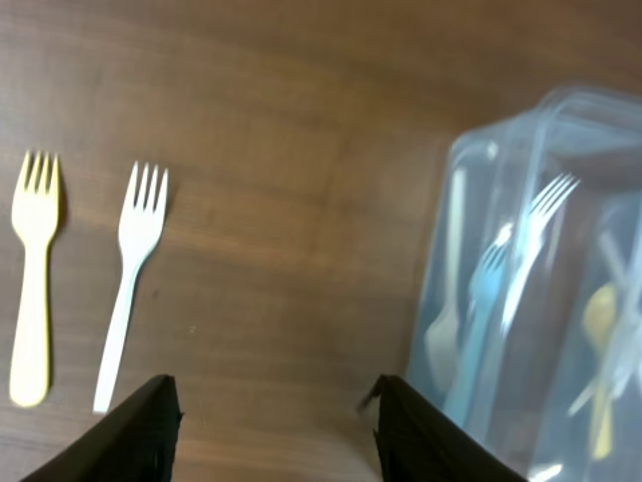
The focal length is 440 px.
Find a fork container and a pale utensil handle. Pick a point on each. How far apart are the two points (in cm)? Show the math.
Fork container: pixel (603, 135), depth ≈ 27.1 cm
Pale utensil handle: pixel (30, 363), depth ≈ 27.7 cm
Gap in the image plane ≈ 39.3 cm
Depth gap = 27.7 - 27.1 = 0.6 cm
Total distance = √(gap in the image plane² + depth gap²) = √(39.3² + 0.6²) = 39.3 cm
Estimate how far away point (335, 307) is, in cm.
32.3
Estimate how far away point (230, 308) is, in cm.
30.6
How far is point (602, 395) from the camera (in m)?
0.387
